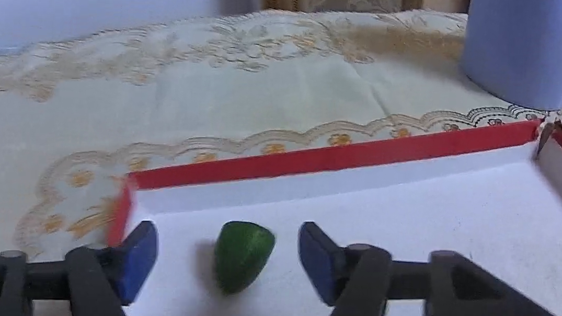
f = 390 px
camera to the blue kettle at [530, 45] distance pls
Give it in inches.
11.3 inches
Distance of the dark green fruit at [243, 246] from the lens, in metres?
0.195 metres
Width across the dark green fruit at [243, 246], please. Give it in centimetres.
2.7 centimetres
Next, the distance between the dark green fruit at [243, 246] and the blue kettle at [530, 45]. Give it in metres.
0.332 metres
